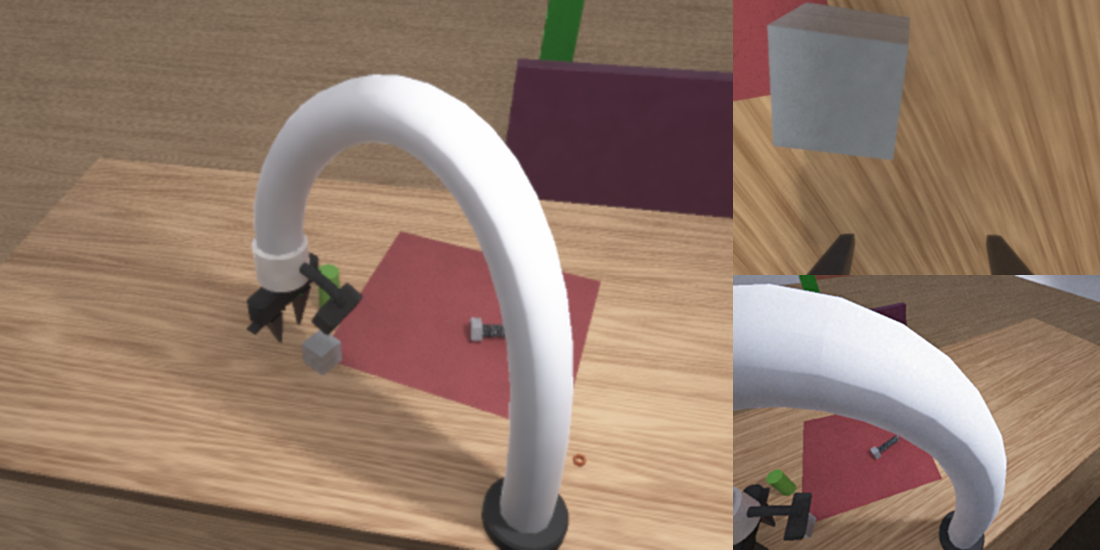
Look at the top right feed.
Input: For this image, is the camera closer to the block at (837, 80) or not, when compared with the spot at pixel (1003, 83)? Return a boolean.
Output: true
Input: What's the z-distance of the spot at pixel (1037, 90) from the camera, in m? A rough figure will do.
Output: roughly 0.14 meters
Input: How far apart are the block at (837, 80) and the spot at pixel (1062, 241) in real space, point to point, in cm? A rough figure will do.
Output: roughly 14 centimeters
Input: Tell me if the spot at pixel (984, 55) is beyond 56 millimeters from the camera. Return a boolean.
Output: true
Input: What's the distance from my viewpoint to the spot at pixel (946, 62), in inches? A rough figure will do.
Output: roughly 5 inches
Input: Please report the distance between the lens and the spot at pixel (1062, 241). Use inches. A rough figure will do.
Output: roughly 7 inches
